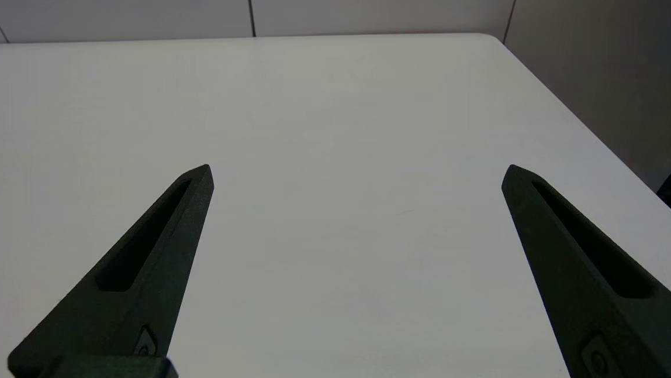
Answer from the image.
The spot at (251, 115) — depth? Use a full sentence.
From the lens, the spot at (251, 115) is about 45.0 centimeters away.
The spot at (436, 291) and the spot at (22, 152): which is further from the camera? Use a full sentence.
When the spot at (436, 291) and the spot at (22, 152) are compared by camera distance, the farther is the spot at (22, 152).
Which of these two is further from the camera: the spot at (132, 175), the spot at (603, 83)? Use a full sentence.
Between the spot at (132, 175) and the spot at (603, 83), the more distant from the lens is the spot at (603, 83).
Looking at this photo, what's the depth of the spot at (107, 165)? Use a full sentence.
Seen from the camera, the spot at (107, 165) lies at a depth of 38.4 centimeters.
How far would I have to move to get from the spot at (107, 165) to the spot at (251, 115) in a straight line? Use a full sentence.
The distance from the spot at (107, 165) to the spot at (251, 115) is 16.5 centimeters.
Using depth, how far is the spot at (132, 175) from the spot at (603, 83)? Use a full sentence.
The distance of the spot at (132, 175) from the spot at (603, 83) is about 80.1 centimeters.
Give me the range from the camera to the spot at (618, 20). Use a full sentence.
The spot at (618, 20) appears at a camera distance of 63.2 centimeters.
